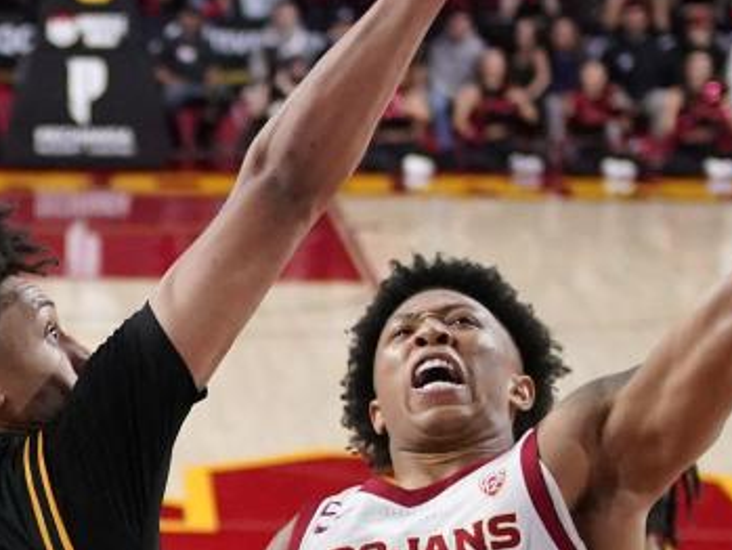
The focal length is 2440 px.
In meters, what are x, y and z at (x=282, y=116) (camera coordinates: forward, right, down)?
(2.96, -0.10, -0.19)

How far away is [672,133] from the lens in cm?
1706

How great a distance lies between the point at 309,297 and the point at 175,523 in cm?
415

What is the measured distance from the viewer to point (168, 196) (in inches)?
604

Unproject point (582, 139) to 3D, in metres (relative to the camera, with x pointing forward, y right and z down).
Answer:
(17.15, 1.51, -0.95)

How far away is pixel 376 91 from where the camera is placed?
286 cm

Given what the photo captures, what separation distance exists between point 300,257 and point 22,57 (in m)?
4.87

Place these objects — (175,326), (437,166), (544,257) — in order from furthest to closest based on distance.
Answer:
(437,166)
(544,257)
(175,326)

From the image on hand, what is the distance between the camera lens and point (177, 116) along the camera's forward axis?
1711 cm

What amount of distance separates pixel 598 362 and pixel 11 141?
672 centimetres

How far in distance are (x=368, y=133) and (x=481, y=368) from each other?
0.57m

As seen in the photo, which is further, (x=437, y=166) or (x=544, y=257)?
(x=437, y=166)

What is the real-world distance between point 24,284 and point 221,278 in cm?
41

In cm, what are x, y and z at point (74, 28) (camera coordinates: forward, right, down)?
(1627, -194, -164)

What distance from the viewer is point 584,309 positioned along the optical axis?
11885 mm

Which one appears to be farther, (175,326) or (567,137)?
(567,137)

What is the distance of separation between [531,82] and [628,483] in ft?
47.1

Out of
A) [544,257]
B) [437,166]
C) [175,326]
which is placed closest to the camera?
[175,326]

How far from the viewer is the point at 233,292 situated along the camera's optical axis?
9.27 feet

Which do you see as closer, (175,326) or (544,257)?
(175,326)

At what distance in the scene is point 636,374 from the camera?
9.64 ft

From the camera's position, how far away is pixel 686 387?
284cm

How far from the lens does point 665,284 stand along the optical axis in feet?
41.6
